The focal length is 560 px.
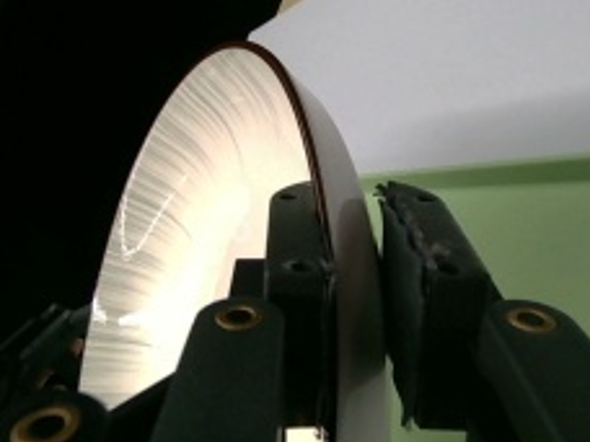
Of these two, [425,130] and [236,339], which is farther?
[425,130]

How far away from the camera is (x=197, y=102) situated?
7.22 inches

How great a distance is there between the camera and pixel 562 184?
229 millimetres

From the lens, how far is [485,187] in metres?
0.26

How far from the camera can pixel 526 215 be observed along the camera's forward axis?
0.781ft

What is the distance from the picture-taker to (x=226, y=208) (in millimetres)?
200

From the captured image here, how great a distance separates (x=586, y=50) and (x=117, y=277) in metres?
0.23

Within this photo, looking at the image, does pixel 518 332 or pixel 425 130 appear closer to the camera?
pixel 518 332

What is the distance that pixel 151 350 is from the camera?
0.719 ft

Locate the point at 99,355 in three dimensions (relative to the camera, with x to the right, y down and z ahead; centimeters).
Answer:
(-7.7, 5.3, 22.5)

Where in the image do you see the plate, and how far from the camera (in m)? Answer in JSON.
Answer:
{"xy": [200, 213], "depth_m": 0.208}

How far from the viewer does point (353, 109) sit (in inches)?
15.90

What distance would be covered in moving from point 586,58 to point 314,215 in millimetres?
209

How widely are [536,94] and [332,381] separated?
230mm

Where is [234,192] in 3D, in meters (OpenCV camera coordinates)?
(-0.021, -0.010, 0.194)

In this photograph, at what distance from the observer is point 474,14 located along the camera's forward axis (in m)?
0.32

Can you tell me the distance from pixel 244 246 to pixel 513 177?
0.420 ft

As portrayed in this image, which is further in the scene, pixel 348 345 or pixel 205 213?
pixel 205 213
